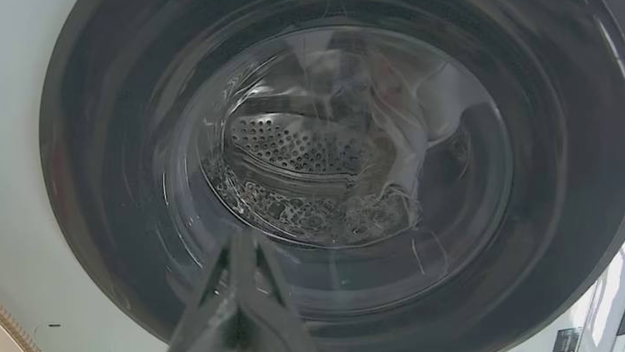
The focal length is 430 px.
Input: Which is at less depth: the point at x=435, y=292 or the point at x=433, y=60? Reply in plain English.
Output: In the comparison between the point at x=435, y=292 and the point at x=433, y=60, the closer to the camera is the point at x=433, y=60.
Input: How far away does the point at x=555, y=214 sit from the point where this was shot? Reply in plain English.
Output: The picture puts the point at x=555, y=214 at a depth of 15 inches.
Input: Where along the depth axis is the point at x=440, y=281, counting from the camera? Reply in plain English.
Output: Relative to the camera, the point at x=440, y=281 sits at a depth of 18 inches.
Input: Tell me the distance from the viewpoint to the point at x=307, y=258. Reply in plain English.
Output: From where the picture was taken, the point at x=307, y=258 is about 19 inches away.
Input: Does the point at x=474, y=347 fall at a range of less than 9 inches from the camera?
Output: no
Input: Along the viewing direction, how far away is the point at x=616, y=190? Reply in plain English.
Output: Measured from the camera, the point at x=616, y=190 is 14 inches away.
